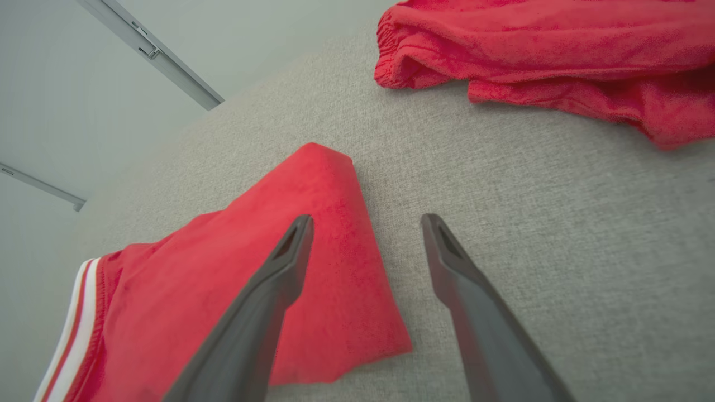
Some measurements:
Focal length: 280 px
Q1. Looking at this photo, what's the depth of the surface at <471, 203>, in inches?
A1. ~5 inches.

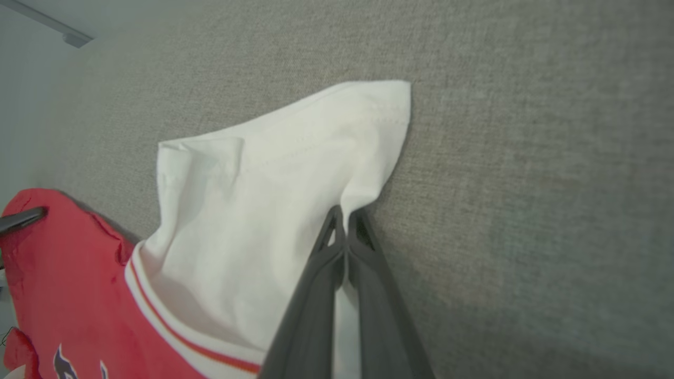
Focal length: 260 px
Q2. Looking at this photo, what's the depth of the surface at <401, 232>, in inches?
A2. ~4 inches.

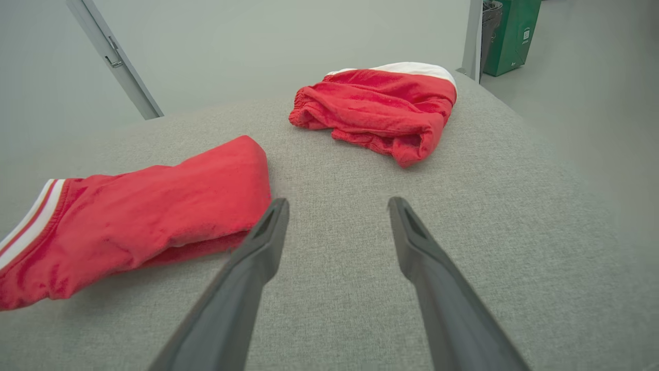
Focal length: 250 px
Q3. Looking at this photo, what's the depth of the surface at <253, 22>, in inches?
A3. ~24 inches.

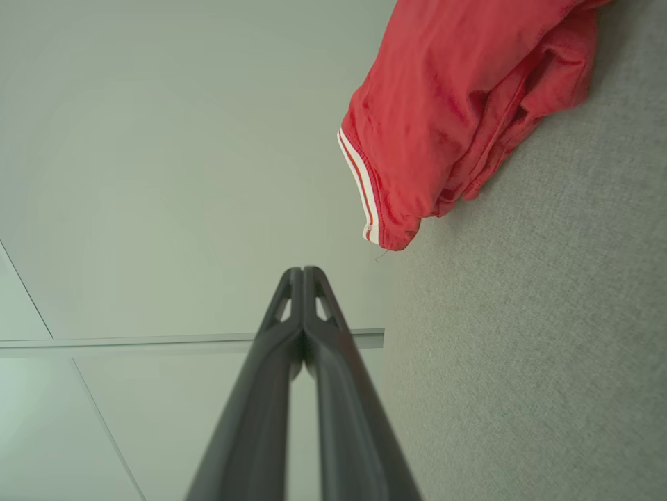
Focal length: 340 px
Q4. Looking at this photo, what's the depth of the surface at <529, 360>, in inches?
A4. ~7 inches.

